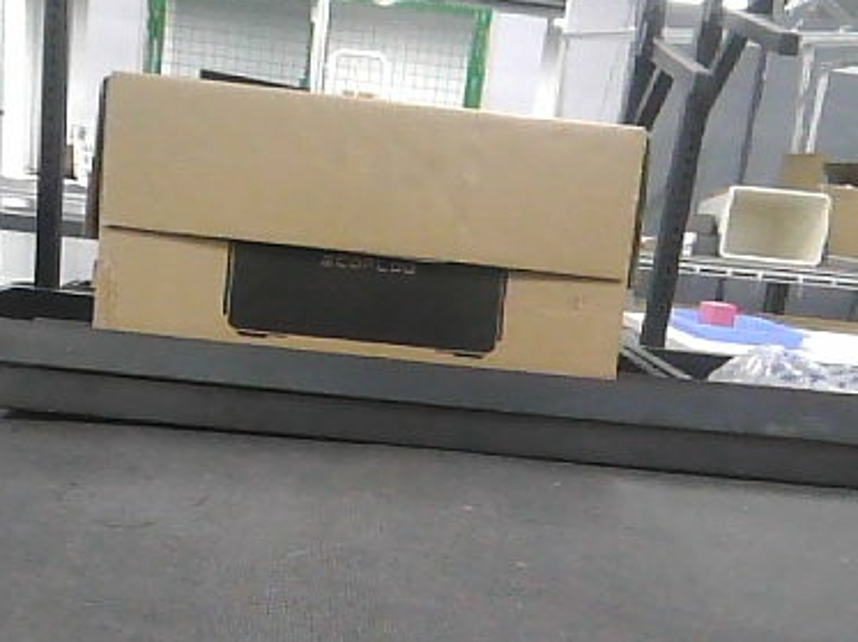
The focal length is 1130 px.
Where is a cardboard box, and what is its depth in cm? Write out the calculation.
Pixel: (366, 201)
Edges: (97, 199), (633, 254)
Size in pixels = sqrt((633 - 97)^2 + (254 - 199)^2) = 539 px
Real size: about 45.2 cm
Depth = focal length * real size / size in pixels = 1130 * 45.2 / 539 = 94.8 cm
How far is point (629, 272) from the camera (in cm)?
98.5
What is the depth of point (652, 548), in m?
0.77
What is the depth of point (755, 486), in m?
0.95
